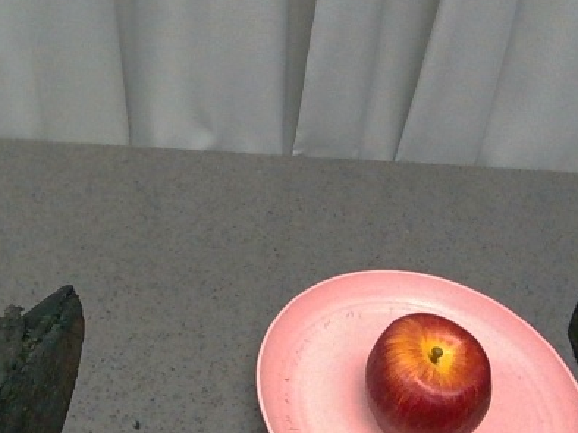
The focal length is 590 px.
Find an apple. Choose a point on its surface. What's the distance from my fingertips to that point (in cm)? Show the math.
Where the fingertips would meet: at (326, 307), depth ≈ 10.2 cm
Apple: at (429, 376), depth ≈ 34.9 cm
Forward = object depth - fingertip depth = 34.9 - 10.2 = 24.7 cm
Right of the fingertips ≈ 8.6 cm
Down from the fingertips ≈ 8.6 cm
Straight-line distance = √(forward² + right² + down²) = √(24.7² + 8.6² + 8.6²) = 27.5 cm
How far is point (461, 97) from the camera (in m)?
0.663
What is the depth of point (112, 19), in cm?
61.9
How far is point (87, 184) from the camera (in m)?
0.626
